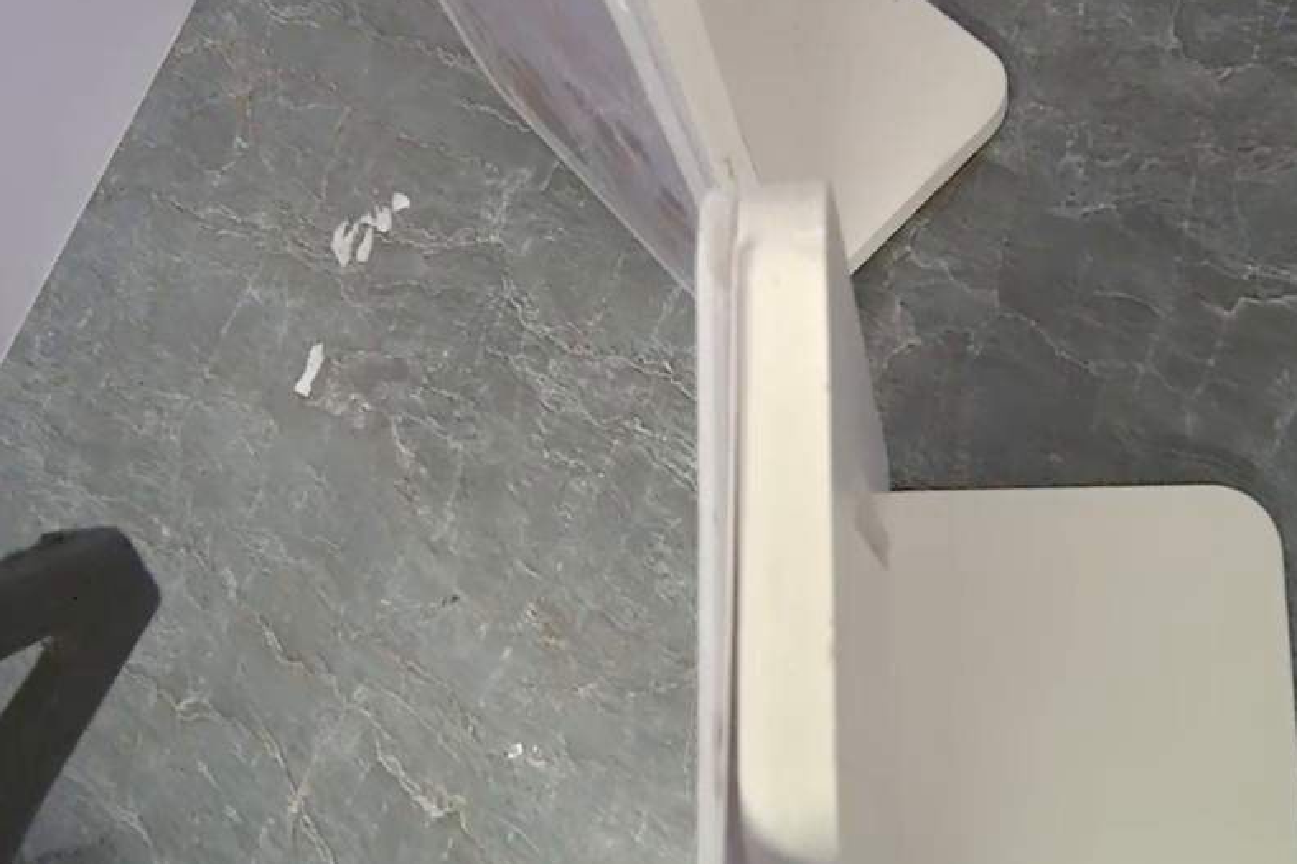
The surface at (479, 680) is 0.0 cm above the table.
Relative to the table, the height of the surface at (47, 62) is 2.1 cm.
